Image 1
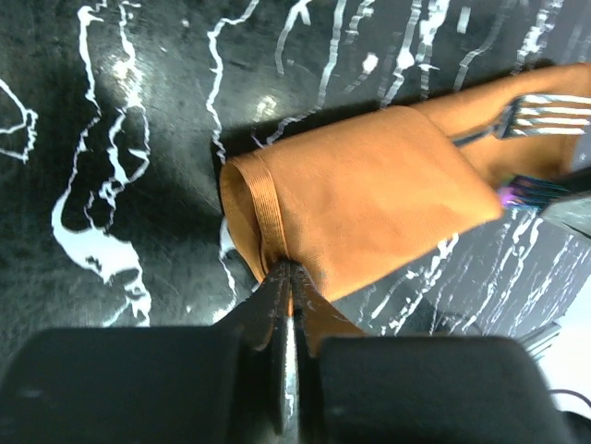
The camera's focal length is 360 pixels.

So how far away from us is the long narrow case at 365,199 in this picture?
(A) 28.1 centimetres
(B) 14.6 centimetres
(B) 14.6 centimetres

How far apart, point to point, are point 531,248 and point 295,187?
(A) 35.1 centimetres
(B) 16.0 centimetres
(A) 35.1 centimetres

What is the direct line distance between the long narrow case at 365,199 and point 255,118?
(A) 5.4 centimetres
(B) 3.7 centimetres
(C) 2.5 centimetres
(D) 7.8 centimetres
(A) 5.4 centimetres

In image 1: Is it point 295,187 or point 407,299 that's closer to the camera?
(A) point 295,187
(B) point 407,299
(A) point 295,187

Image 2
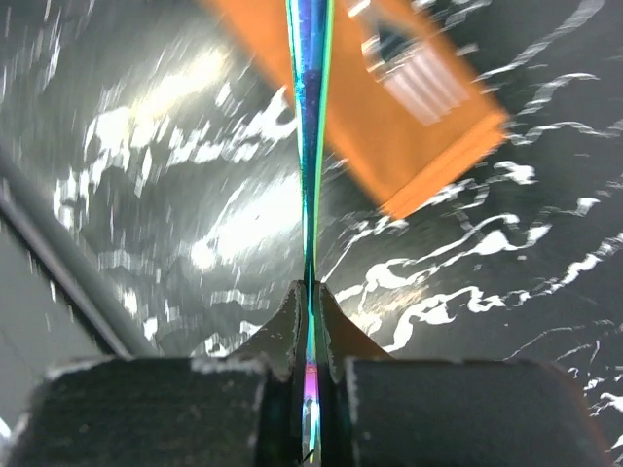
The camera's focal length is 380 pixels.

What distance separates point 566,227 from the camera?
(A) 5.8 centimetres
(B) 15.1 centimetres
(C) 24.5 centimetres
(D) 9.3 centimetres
(C) 24.5 centimetres

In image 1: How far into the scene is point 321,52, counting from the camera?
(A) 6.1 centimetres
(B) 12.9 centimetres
(B) 12.9 centimetres

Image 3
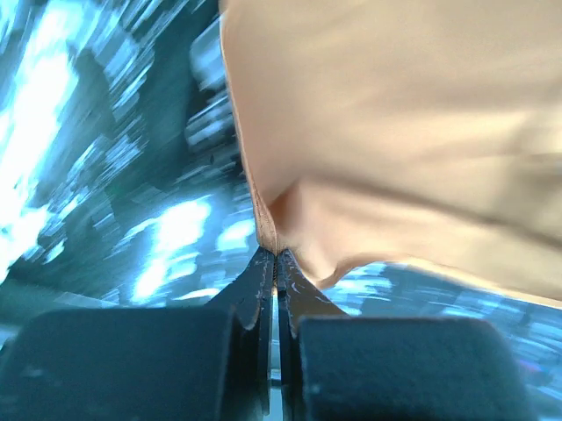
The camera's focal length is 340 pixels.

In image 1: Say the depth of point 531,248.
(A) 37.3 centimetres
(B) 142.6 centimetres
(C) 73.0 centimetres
(A) 37.3 centimetres

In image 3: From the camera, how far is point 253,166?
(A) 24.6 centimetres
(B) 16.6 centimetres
(B) 16.6 centimetres

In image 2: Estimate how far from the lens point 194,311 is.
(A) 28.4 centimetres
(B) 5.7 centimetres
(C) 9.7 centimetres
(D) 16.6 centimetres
(A) 28.4 centimetres

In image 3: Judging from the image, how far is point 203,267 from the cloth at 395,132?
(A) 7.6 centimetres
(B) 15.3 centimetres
(B) 15.3 centimetres

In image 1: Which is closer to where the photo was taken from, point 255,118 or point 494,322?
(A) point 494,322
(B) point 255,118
(B) point 255,118

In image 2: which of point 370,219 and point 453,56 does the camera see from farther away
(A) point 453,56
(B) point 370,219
(B) point 370,219

